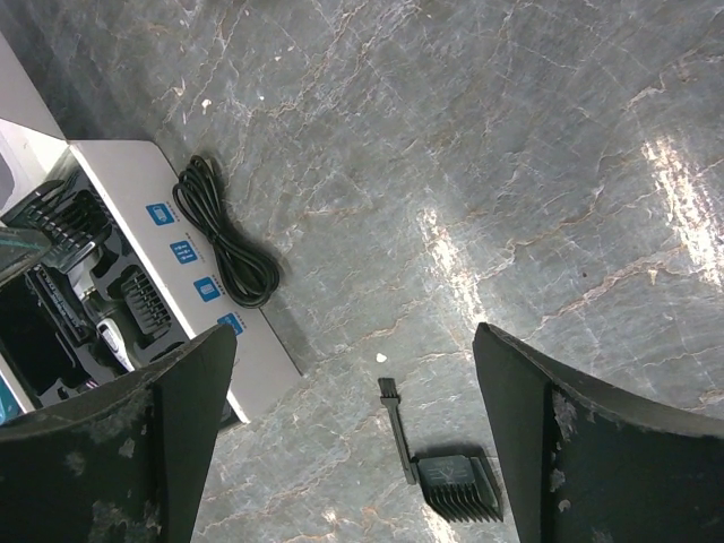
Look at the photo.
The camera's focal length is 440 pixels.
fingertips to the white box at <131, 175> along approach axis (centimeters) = 15.8
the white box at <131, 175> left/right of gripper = left
